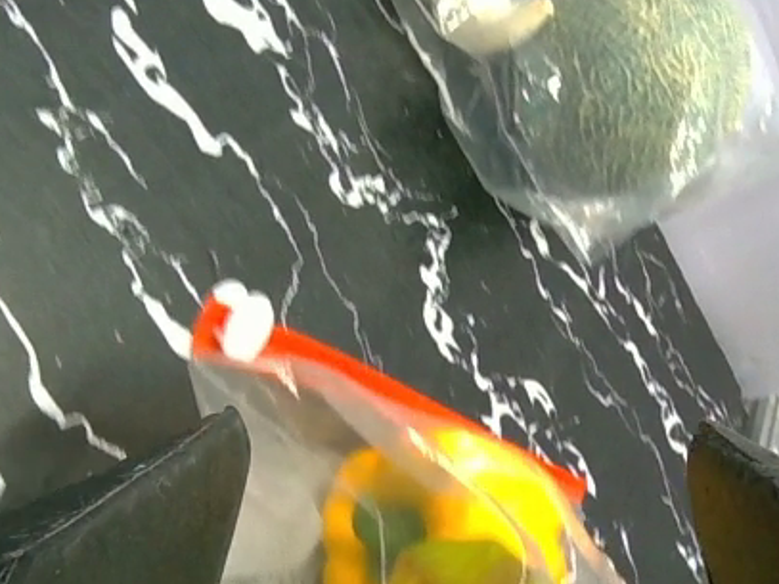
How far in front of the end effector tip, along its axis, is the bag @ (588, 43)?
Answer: 234 mm
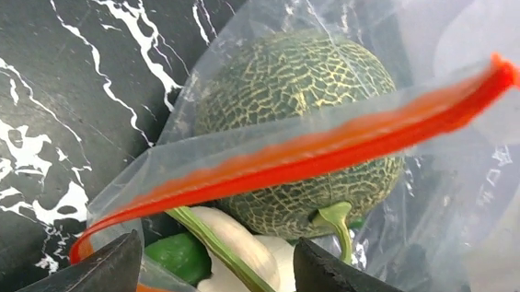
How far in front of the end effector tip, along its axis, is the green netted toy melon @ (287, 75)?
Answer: 70 mm
